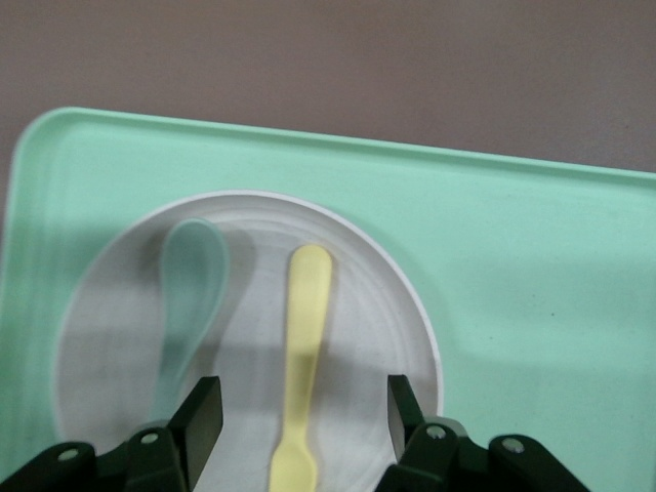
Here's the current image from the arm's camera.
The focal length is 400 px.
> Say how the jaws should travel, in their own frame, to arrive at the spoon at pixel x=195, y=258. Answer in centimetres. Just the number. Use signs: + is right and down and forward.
[-5.9, -4.9, +4.9]
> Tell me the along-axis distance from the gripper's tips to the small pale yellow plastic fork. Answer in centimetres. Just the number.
5.1
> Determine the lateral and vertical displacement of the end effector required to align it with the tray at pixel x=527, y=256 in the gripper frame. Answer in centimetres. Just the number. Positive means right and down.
[+11.6, -4.9]
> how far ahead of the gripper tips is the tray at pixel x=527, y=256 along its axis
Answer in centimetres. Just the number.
5.1
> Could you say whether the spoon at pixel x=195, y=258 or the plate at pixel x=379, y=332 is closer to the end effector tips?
plate
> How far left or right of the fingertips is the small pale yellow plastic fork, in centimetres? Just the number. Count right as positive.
+0.1
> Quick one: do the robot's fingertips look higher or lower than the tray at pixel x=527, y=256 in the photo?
lower
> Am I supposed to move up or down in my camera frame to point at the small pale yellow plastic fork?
up
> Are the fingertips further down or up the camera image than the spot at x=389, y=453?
up
